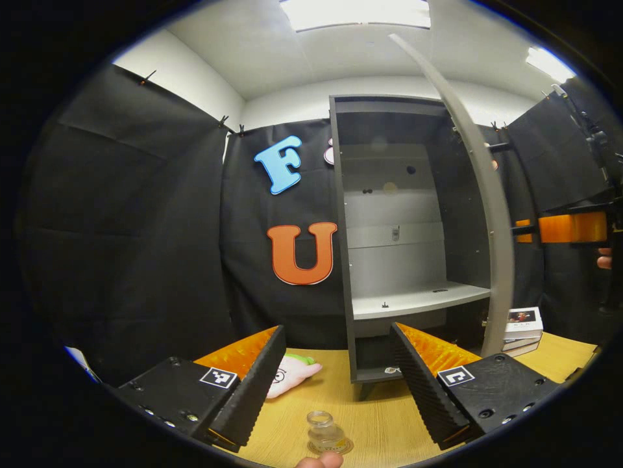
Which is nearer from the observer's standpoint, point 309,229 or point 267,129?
point 309,229

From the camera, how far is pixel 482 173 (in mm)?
321

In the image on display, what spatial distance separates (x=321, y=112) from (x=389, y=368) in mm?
1902

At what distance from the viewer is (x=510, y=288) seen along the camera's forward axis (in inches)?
10.12

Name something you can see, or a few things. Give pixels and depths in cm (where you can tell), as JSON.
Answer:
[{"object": "grey cabinet", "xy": [407, 214], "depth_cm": 63.3}, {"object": "small clear glass bottle", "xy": [325, 431]}, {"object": "table", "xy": [382, 422]}]

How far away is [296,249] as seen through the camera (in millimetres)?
879

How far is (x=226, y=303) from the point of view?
901mm

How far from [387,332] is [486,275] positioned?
1.270 ft

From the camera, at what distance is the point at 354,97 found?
46.5 cm

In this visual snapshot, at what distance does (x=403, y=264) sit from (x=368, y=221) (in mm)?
198

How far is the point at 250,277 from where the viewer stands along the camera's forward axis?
0.910 meters

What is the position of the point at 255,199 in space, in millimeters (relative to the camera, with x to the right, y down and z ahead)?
(-280, -188, 987)

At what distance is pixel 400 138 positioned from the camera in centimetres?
62.4

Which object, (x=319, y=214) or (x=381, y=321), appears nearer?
(x=381, y=321)

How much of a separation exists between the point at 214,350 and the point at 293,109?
2.064m

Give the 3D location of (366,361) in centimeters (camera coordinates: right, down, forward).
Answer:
(13.0, 38.1, 43.5)

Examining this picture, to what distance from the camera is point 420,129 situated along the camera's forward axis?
1.714 ft

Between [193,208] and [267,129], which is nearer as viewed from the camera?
[193,208]
